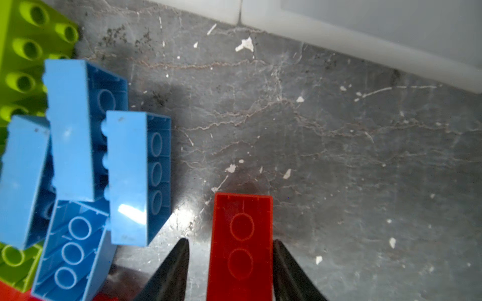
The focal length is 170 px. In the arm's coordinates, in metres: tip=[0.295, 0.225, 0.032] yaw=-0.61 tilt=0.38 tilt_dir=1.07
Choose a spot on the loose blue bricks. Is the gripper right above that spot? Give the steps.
Loose blue bricks: pixel (131, 169)
Going straight down, the gripper lands at: (230, 246)
Error right in the picture ≈ -0.047 m
Error up in the picture ≈ 0.043 m
Picture right, in the arm's axes = (cos(yaw), sin(yaw)) = (cos(-0.61), sin(-0.61)) = (0.820, -0.573)
Picture up, in the arm's axes = (-sin(yaw), cos(yaw)) = (0.573, 0.820)
Move = error right × picture right + error up × picture up = -0.047 × (0.820, -0.573) + 0.043 × (0.573, 0.820) = (-0.014, 0.062) m
Goal = tip + move = (0.295, 0.225) + (-0.014, 0.062) = (0.281, 0.287) m
Length of the move = √((-0.014)² + 0.062²) = 0.064 m
Lined up (within 0.02 m)? 0.064 ≥ 0.02, so no
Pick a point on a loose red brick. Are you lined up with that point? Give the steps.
Loose red brick: pixel (242, 235)
Going straight down, the gripper lands at: (230, 246)
Error right in the picture ≈ 0.008 m
Error up in the picture ≈ 0.010 m
Picture right, in the arm's axes = (cos(yaw), sin(yaw)) = (cos(-0.61), sin(-0.61)) = (0.820, -0.573)
Picture up, in the arm's axes = (-sin(yaw), cos(yaw)) = (0.573, 0.820)
Move = error right × picture right + error up × picture up = 0.008 × (0.820, -0.573) + 0.010 × (0.573, 0.820) = (0.012, 0.004) m
Goal = tip + move = (0.295, 0.225) + (0.012, 0.004) = (0.307, 0.229) m
Length of the move = √(0.012² + 0.004²) = 0.013 m
Lined up (within 0.02 m)? 0.013 < 0.02, so yes
